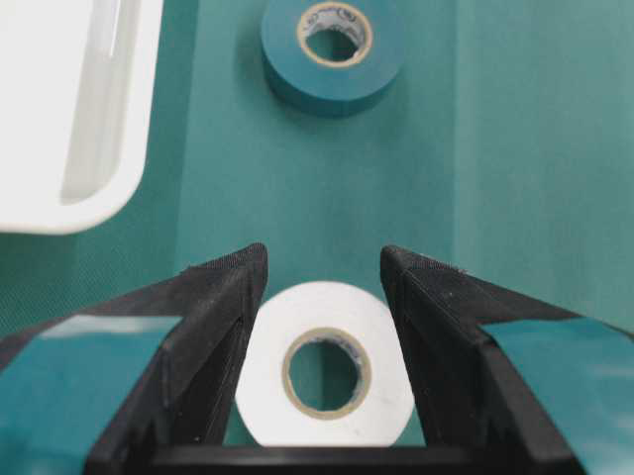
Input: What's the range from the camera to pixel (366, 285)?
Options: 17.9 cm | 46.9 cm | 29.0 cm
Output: 29.0 cm
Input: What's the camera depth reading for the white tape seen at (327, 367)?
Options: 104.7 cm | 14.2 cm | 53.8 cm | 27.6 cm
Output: 27.6 cm
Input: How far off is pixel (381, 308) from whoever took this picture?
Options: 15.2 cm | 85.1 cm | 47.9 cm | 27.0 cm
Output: 27.0 cm
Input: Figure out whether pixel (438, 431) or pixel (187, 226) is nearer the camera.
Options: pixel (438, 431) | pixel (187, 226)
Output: pixel (438, 431)
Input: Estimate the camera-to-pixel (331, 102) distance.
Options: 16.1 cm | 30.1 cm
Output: 30.1 cm
